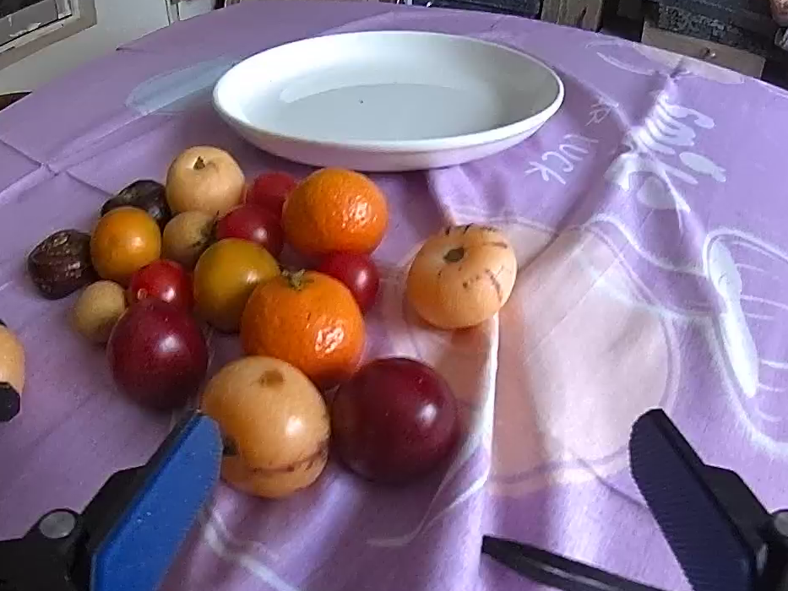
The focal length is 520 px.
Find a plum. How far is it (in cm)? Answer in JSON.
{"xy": [394, 418], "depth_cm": 14.9}
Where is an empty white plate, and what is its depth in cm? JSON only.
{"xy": [388, 106], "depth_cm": 38.2}
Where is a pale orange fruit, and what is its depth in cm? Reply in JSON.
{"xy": [266, 425], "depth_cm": 13.7}
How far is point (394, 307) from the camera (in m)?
0.227
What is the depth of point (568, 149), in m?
0.359
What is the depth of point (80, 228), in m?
0.269
